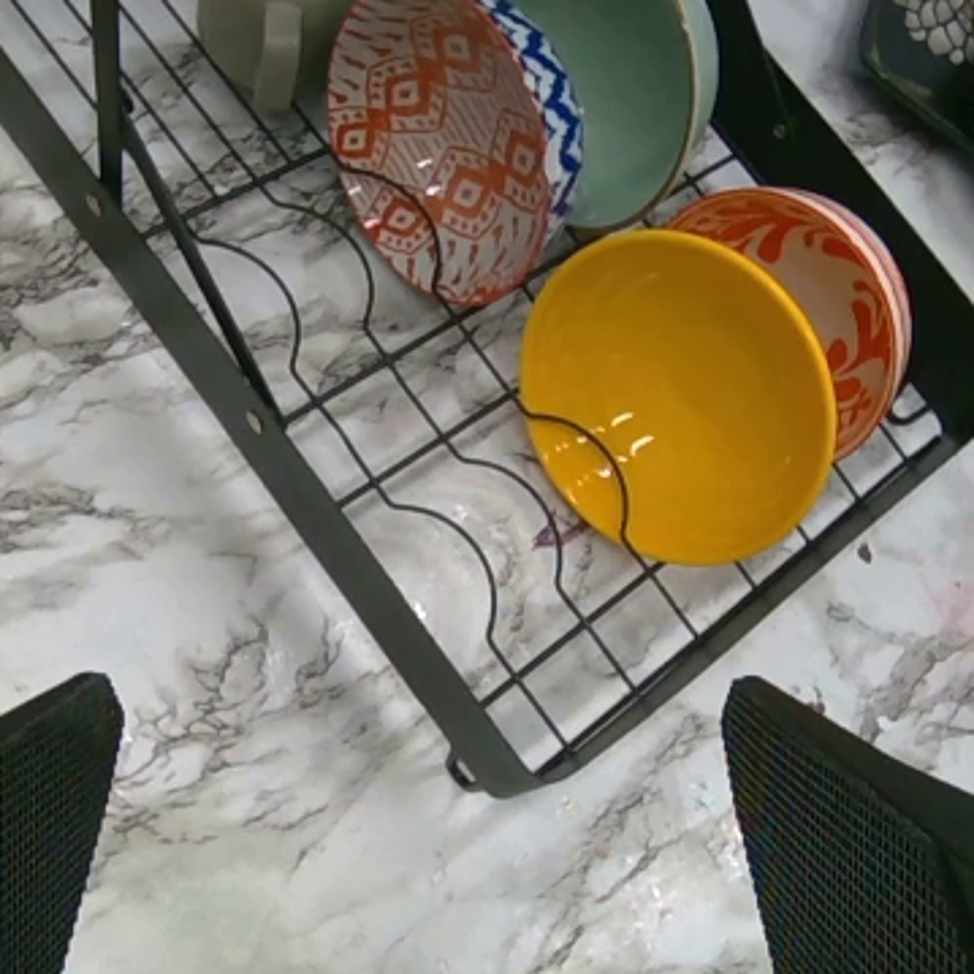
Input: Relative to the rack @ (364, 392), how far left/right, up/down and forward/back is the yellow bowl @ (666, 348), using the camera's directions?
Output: Right 11.4 centimetres, up 0.9 centimetres, back 4.4 centimetres.
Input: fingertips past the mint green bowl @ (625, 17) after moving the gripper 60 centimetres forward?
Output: Yes.
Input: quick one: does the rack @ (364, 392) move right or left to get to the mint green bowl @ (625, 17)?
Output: Right.
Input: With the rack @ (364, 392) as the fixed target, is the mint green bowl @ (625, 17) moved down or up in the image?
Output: Down.
